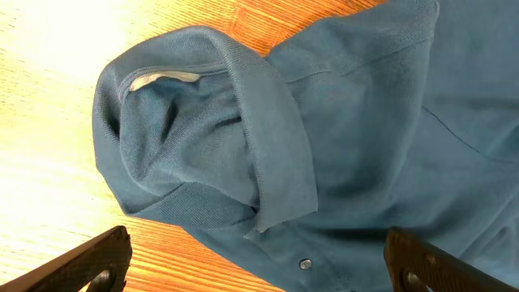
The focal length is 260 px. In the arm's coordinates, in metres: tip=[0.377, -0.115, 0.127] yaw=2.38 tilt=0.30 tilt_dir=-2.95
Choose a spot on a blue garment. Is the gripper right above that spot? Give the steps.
Blue garment: at (306, 147)
Going straight down, the gripper lands at: (233, 160)
Offset right in the picture ≈ 0.061 m
Offset up in the picture ≈ 0.006 m
Picture right, in the arm's axes = (cos(yaw), sin(yaw)) = (cos(2.38), sin(2.38)) = (-0.724, 0.690)
Picture up, in the arm's axes = (-sin(yaw), cos(yaw)) = (-0.690, -0.724)
Move = offset right · picture right + offset up · picture up = 0.061 · (-0.724, 0.690) + 0.006 · (-0.690, -0.724) = (-0.048, 0.038) m
Goal = tip + move = (0.377, -0.115) + (-0.048, 0.038) = (0.329, -0.077) m
Length of the move = √((-0.048)² + 0.038²) = 0.061 m
Lined up (within 0.02 m)? 0.061 ≥ 0.02, so no
